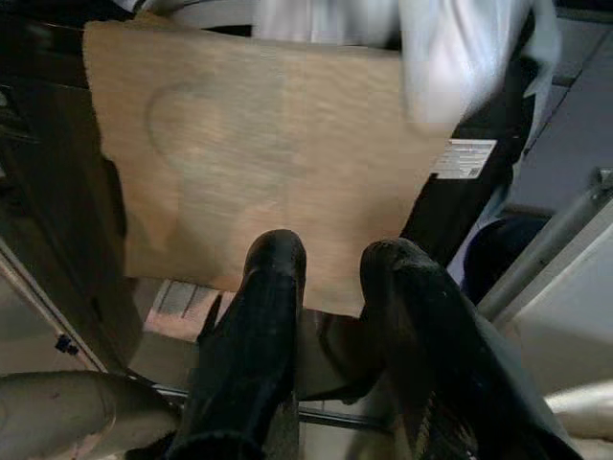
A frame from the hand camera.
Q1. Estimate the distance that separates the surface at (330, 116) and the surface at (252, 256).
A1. 24.7 centimetres

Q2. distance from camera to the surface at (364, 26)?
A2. 29.2 centimetres

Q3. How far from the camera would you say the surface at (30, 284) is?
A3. 48.7 centimetres

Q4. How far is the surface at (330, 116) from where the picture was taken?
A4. 31.1 centimetres

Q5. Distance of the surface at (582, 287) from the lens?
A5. 32.4 centimetres

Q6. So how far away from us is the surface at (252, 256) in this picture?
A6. 8.6 centimetres

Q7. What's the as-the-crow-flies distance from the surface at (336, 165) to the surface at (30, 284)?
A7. 42.4 centimetres

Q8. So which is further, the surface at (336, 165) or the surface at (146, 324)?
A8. The surface at (146, 324)

